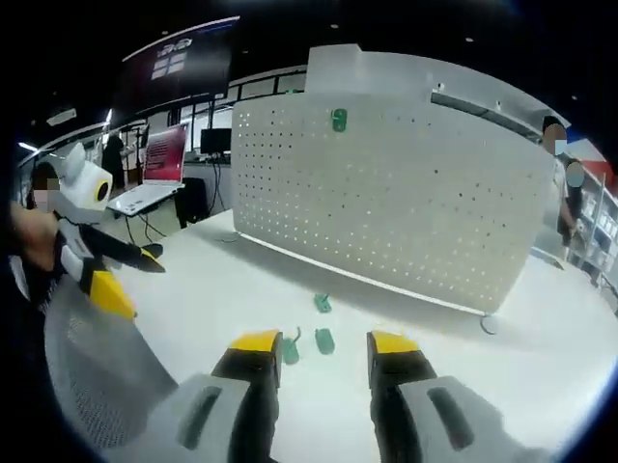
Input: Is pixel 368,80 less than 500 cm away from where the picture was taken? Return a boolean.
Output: true
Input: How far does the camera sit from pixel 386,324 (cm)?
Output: 32.4
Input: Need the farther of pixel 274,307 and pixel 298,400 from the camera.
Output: pixel 274,307
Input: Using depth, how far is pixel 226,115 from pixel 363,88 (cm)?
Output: 351.6
